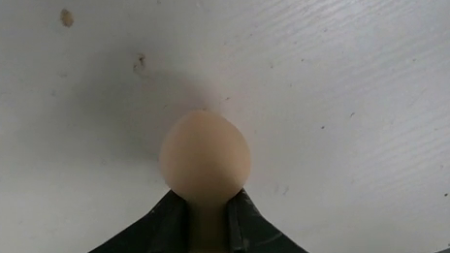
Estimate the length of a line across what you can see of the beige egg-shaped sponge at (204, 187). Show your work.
True span ≈ 2.5 cm
Edges: (164, 176), (234, 195)
Apparent span = √((234 − 164)² + (195 − 176)²) = 73 px
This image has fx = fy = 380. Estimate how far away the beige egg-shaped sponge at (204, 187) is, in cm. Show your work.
Distance from the camera = focal length × true span / apparent span = 380 × 2.5 / 73 = 13.0 cm
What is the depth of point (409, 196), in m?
0.18
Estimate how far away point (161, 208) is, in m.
0.11
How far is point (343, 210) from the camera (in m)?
0.19
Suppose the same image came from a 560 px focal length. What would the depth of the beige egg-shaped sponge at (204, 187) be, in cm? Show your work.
Distance from the camera = focal length × true span / apparent span = 560 × 2.5 / 73 = 19.2 cm
